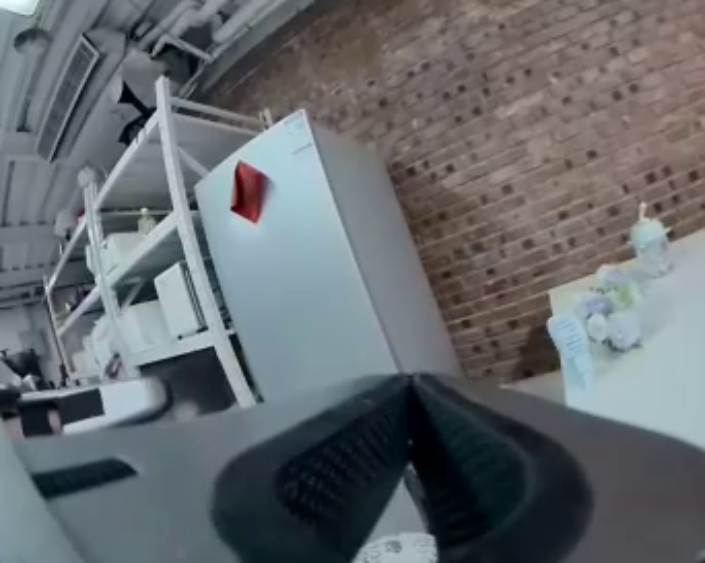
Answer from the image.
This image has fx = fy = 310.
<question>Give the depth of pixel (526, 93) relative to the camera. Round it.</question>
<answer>~95 cm</answer>
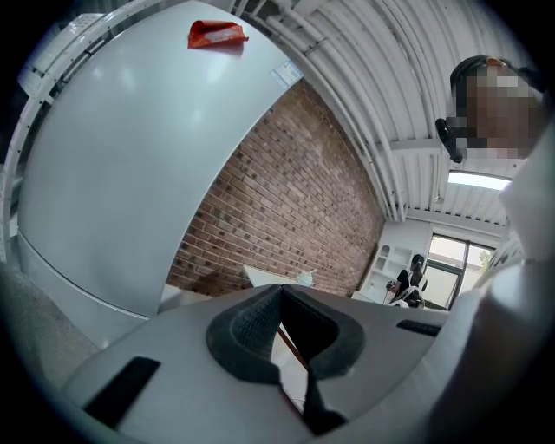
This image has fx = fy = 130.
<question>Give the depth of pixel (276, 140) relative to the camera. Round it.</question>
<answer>~94 cm</answer>
